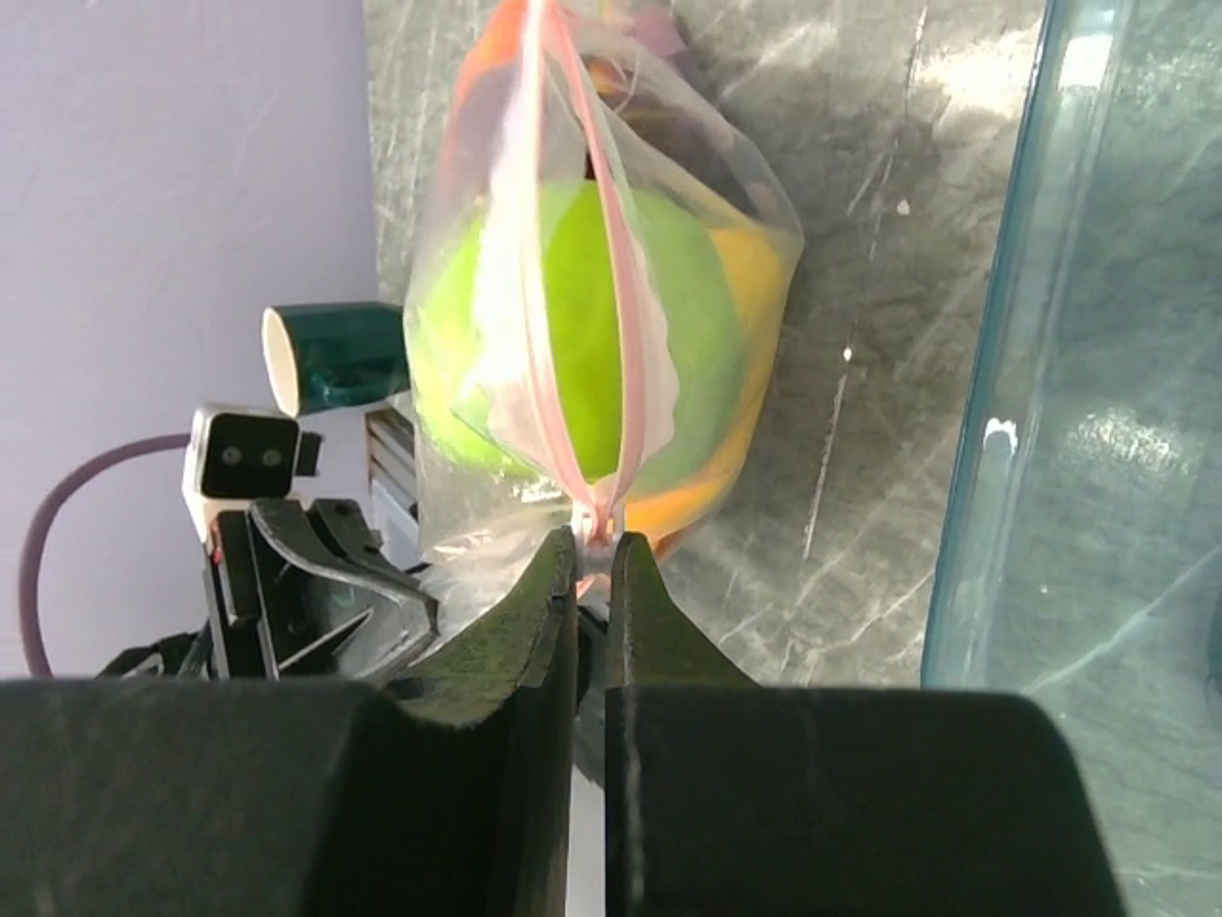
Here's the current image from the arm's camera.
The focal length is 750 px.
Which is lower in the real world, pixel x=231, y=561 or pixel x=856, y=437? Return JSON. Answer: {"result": "pixel x=856, y=437"}
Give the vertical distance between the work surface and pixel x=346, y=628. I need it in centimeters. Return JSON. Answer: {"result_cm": 17.6}
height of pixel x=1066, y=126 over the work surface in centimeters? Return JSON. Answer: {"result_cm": 7.7}
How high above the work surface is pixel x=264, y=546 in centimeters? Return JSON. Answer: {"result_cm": 18.9}
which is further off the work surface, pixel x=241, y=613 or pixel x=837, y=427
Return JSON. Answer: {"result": "pixel x=241, y=613"}
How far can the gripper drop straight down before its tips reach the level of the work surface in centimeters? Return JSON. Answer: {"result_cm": 16.4}
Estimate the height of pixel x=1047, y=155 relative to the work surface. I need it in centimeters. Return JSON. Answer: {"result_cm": 7.8}
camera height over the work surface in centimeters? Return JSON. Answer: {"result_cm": 24.3}
